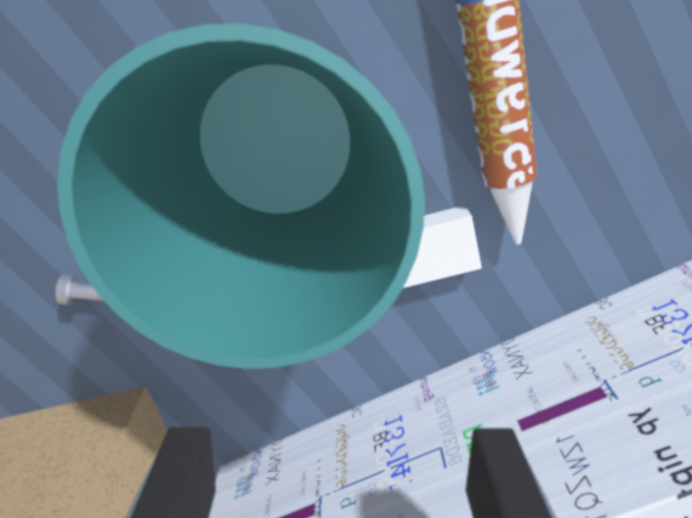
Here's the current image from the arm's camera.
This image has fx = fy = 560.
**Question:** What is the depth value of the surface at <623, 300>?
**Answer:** 21.6 centimeters

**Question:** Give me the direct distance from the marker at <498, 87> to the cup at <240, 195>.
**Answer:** 9.2 centimeters

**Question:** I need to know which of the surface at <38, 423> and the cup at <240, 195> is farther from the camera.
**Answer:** The surface at <38, 423>

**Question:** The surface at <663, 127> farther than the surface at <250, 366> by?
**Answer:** 5.2 centimeters

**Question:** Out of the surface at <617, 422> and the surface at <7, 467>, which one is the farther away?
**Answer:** The surface at <7, 467>

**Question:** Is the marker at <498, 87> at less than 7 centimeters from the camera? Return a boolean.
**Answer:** False

